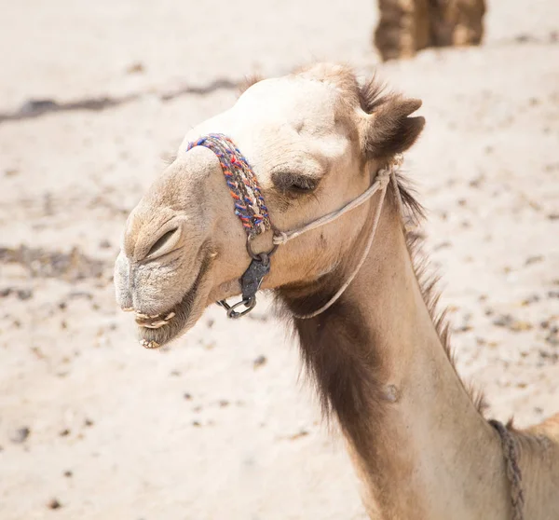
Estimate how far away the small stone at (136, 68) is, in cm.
2889.1
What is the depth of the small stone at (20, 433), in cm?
866.4
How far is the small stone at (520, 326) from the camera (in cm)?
973.4
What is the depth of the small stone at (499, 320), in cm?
990.6
